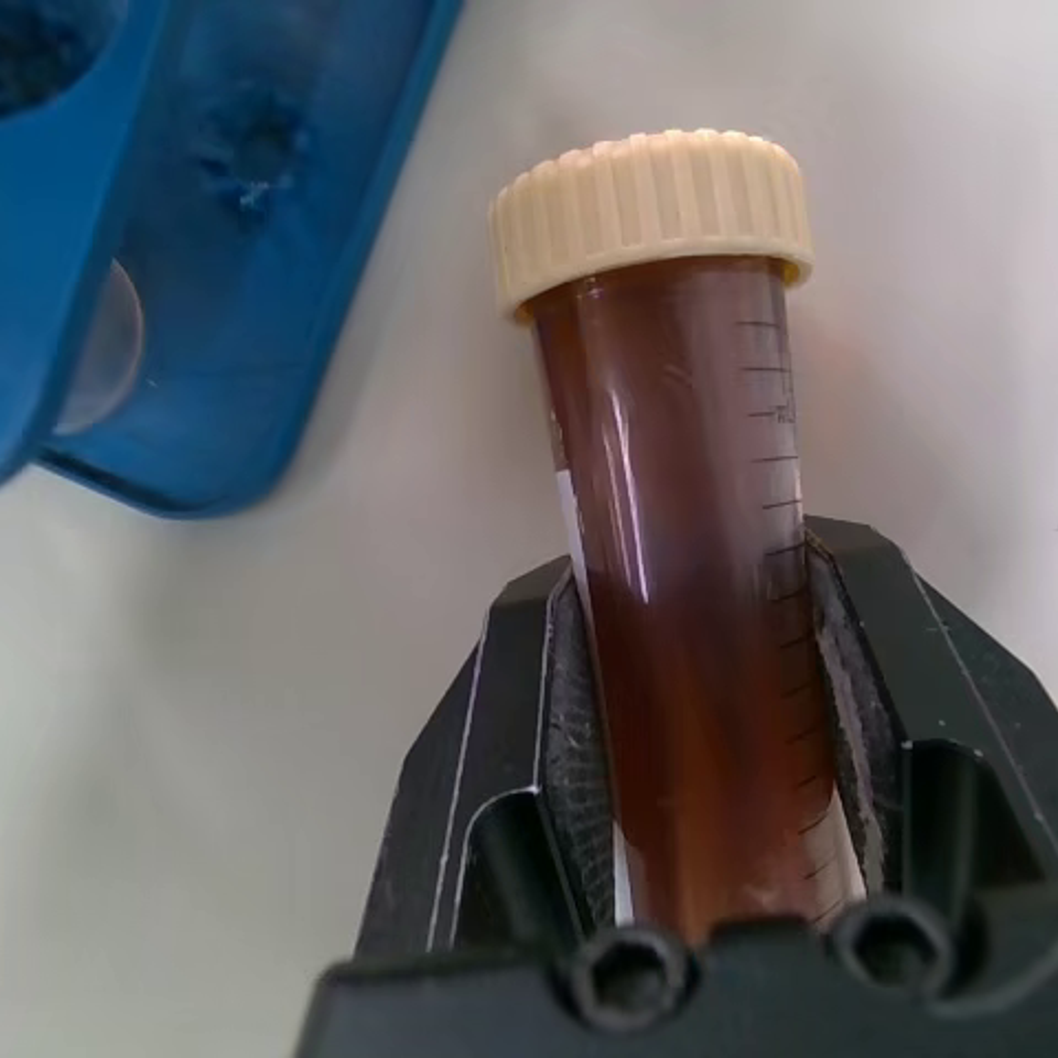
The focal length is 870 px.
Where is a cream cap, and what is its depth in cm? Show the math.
Pixel: (662, 197)
Edges: (492, 234), (803, 198)
Span in pixels = √((803 − 492)² + (234 − 198)²) = 313 px
True span ≈ 3.1 cm
Distance from the camera = focal length × true span / span in pixels = 870 × 3.1 / 313 = 8.6 cm
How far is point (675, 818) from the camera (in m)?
0.088
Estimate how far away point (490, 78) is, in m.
0.105
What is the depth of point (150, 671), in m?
0.121
